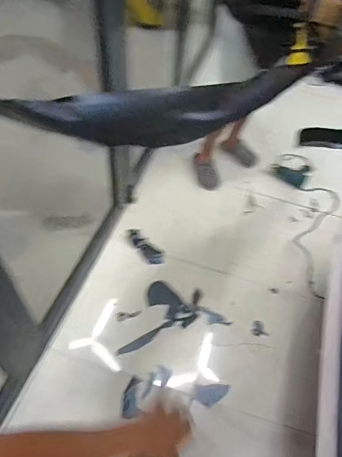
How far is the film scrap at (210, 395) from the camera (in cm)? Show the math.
Endpoints: (192, 392), (228, 392)
Physical size ≈ 14.0 cm
Apparent size = 228 - 192 = 36 px
Focal length ≈ 360 px
Depth = focal length × physical size / apparent size = 360 × 14.0 / 36 = 140.0 cm
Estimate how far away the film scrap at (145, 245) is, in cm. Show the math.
Endpoints: (127, 230), (162, 263)
Physical size ≈ 23.2 cm
Apparent size = √((162 - 127)² + (263 - 230)²) = 48 px
Depth = focal length × physical size / apparent size = 360 × 23.2 / 48 = 174.0 cm
